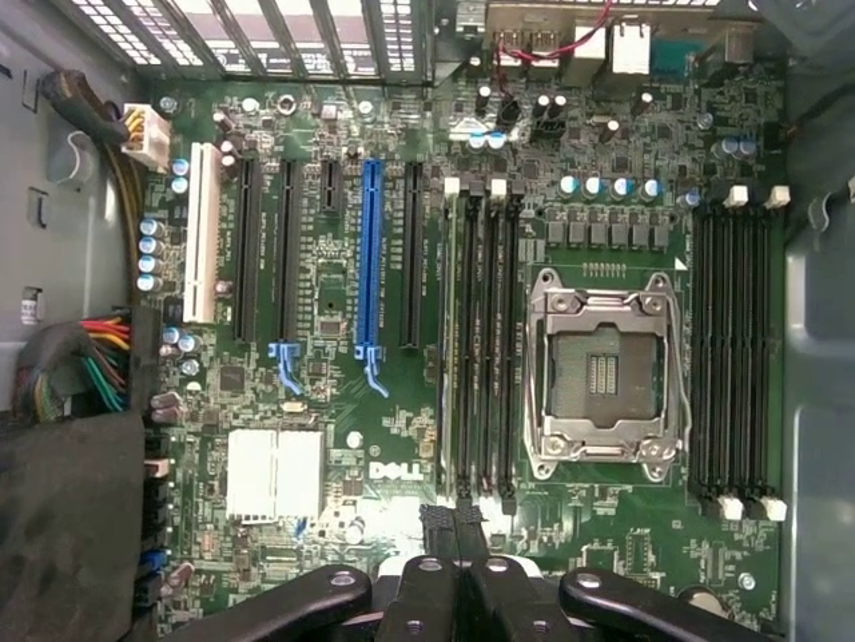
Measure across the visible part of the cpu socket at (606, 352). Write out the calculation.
Actual size ~ 8.4 cm
Endpoints: (605, 461), (607, 290)
Size in the image = sqrt((607 - 605)**2 + (461 - 290)**2) = 171 px
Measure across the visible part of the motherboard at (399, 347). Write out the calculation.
Actual size ~ 30.7 cm
Endpoints: (161, 349), (779, 346)
Size in the image = sqrt((779 - 161)**2 + (349 - 346)**2) = 618 px
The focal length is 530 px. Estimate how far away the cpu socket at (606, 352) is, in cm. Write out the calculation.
Distance from the camera = focal length * actual size / size in the image = 530 * 8.4 / 171 = 26.0 cm
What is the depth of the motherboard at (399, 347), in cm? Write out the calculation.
Distance from the camera = focal length * actual size / size in the image = 530 * 30.7 / 618 = 26.3 cm
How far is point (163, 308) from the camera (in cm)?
26.0
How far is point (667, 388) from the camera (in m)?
0.261
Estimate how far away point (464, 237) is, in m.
0.265
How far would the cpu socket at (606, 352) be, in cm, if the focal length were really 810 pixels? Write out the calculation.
Distance from the camera = focal length * actual size / size in the image = 810 * 8.4 / 171 = 39.8 cm
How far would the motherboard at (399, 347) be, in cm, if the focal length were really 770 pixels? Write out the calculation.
Distance from the camera = focal length * actual size / size in the image = 770 * 30.7 / 618 = 38.3 cm
